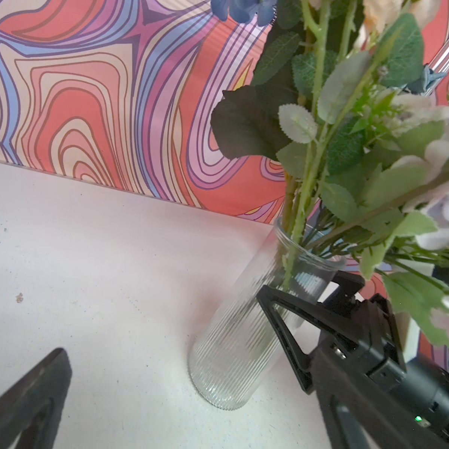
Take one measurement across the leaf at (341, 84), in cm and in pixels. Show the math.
Real span: about 1.7 cm
Endpoints: (329, 76), (353, 91)
Span in pixels = sqrt((353 - 329)^2 + (91 - 76)^2) = 28 px
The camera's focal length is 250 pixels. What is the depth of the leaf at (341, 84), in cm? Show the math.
Depth = focal length * real span / span in pixels = 250 * 1.7 / 28 = 15.2 cm
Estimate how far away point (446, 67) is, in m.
0.609
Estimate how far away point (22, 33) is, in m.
0.395
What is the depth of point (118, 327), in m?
0.304
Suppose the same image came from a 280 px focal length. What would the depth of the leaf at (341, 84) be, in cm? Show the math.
Depth = focal length * real span / span in pixels = 280 * 1.7 / 28 = 17.0 cm
